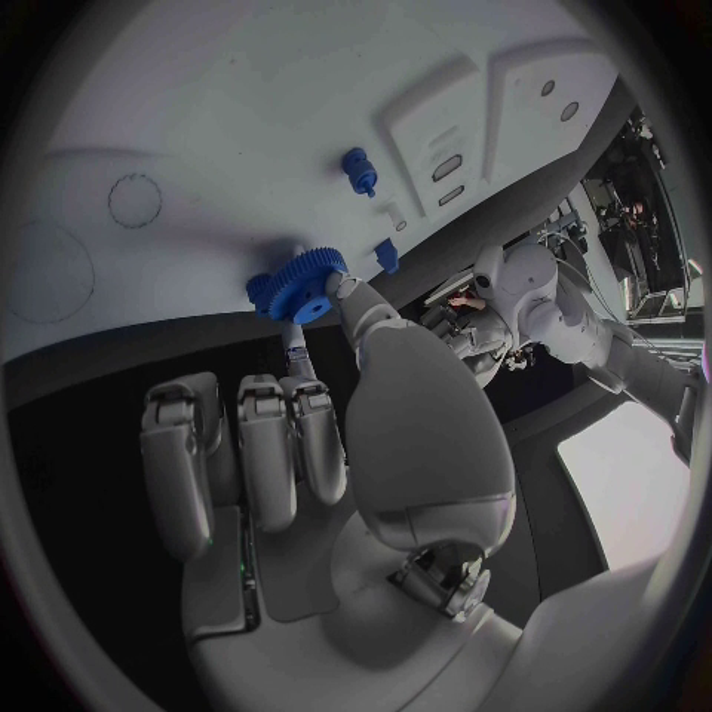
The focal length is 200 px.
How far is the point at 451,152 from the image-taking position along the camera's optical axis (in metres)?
0.091

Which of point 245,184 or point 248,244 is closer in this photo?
point 245,184

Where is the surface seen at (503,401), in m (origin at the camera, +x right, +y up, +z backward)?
(2.533, -0.608, -2.694)

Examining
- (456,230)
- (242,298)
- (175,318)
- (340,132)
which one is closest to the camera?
(340,132)

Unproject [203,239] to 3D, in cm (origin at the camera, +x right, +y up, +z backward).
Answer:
(-7.8, 5.0, -8.4)

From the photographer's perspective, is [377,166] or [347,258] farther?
[347,258]

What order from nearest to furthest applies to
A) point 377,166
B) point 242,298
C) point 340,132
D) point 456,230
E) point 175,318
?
point 340,132 → point 377,166 → point 175,318 → point 242,298 → point 456,230

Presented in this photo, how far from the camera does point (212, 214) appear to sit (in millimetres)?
75

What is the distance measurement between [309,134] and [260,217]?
4.6 cm

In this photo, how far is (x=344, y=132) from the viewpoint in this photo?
0.071 m

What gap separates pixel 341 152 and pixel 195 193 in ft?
0.233

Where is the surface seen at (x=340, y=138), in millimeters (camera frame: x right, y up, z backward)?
(-4, 82, -74)

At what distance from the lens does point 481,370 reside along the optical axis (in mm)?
225

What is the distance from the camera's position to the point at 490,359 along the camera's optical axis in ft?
0.718

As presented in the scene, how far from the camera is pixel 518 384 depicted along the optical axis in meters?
2.587

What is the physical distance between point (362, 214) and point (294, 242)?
0.176 ft

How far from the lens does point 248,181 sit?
0.072 m

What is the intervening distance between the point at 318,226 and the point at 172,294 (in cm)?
10.8

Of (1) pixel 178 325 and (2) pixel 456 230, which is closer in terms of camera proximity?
(1) pixel 178 325

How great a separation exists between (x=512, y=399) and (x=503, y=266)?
140.40 inches

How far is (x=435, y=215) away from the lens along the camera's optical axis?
16.2 cm

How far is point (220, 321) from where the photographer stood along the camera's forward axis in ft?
0.566
